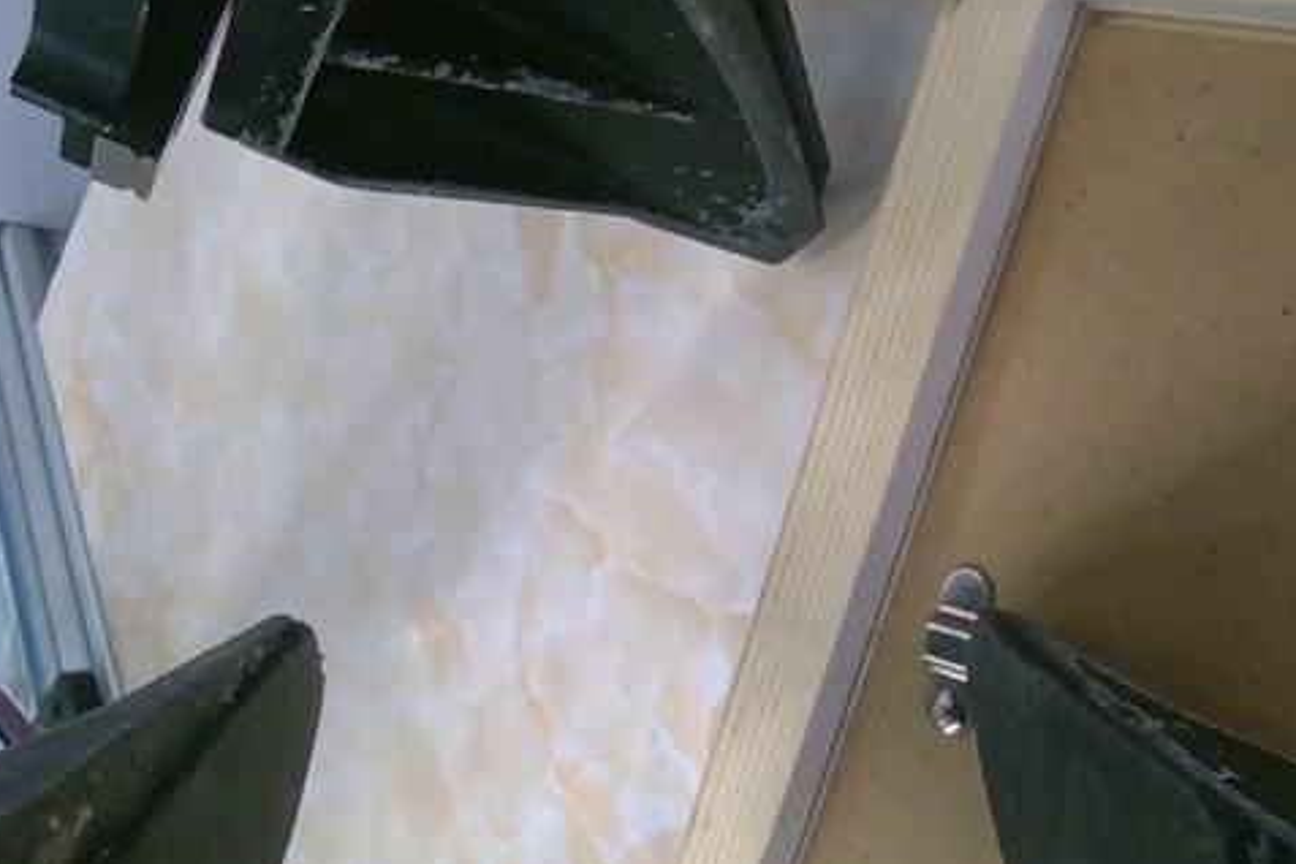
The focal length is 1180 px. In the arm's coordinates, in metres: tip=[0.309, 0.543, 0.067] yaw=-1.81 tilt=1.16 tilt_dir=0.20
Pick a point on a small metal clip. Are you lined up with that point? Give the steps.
Small metal clip: pixel (965, 596)
Where the gripper would land if lowered vertically: (774, 634)
Error right in the picture ≈ 0.025 m
Error up in the picture ≈ 0.005 m
Picture right, in the arm's axes = (cos(yaw), sin(yaw)) = (cos(-1.81), sin(-1.81)) = (-0.237, -0.972)
Picture up, in the arm's axes = (-sin(yaw), cos(yaw)) = (0.972, -0.237)
Move = error right × picture right + error up × picture up = 0.025 × (-0.237, -0.972) + 0.005 × (0.972, -0.237) = (-0.001, -0.025) m
Target = tip + move = (0.309, 0.543) + (-0.001, -0.025) = (0.308, 0.518) m
Distance to move = √((-0.001)² + (-0.025)²) = 0.025 m
Lined up (within 0.02 m)? 0.025 ≥ 0.02, so no
